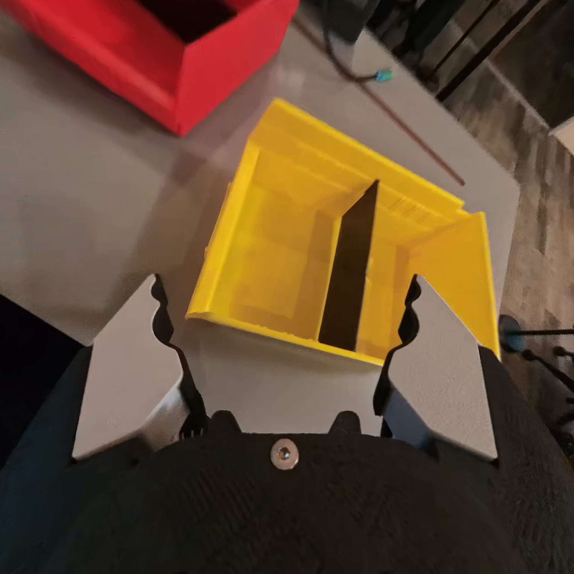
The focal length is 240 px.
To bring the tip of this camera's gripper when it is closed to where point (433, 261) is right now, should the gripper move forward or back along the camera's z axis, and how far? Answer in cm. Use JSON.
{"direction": "forward", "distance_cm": 17.8}

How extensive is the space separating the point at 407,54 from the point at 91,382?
2.846 m

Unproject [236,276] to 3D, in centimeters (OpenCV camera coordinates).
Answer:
(-5.6, -1.2, 26.8)

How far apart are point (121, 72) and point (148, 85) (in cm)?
2.4

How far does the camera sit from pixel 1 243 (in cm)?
20.2

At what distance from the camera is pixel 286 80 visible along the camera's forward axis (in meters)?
0.384

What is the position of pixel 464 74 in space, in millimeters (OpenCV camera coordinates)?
(1084, -1295, 1468)

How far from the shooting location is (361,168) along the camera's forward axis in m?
0.266

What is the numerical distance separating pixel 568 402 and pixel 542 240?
1323mm

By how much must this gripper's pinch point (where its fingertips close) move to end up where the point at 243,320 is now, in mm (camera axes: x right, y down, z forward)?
(-46, 49, 105)

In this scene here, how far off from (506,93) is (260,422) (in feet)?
13.401

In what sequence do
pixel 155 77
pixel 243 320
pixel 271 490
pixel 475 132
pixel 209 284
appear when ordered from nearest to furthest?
1. pixel 271 490
2. pixel 209 284
3. pixel 243 320
4. pixel 155 77
5. pixel 475 132

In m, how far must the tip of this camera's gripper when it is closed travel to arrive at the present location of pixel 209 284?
0.082

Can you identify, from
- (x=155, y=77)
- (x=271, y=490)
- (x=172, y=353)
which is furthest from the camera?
(x=155, y=77)

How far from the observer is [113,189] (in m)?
0.246

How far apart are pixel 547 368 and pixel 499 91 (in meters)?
2.855

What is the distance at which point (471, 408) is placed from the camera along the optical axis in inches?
2.44

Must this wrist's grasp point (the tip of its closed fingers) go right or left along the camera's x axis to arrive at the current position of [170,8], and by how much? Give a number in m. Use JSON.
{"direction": "left", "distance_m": 0.144}

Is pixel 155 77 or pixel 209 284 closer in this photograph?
pixel 209 284

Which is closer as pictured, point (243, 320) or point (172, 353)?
point (172, 353)

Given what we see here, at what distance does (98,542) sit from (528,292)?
8.232 ft

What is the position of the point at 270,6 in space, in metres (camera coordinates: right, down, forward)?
(-0.018, -0.317, 0.273)

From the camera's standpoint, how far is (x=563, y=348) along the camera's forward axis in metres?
1.669

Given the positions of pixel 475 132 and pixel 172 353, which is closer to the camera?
pixel 172 353

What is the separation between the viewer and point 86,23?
0.926 feet

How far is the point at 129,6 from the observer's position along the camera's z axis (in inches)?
12.17

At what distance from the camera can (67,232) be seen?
0.221 metres
